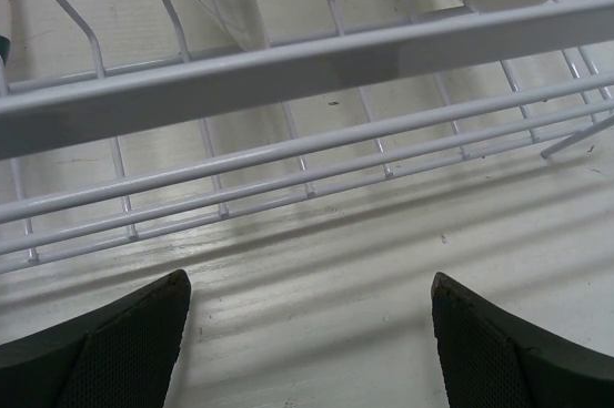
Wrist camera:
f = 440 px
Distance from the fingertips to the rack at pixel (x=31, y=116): 0.10 metres.
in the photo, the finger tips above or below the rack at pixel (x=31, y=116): Below.
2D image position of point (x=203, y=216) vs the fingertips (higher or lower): Higher.
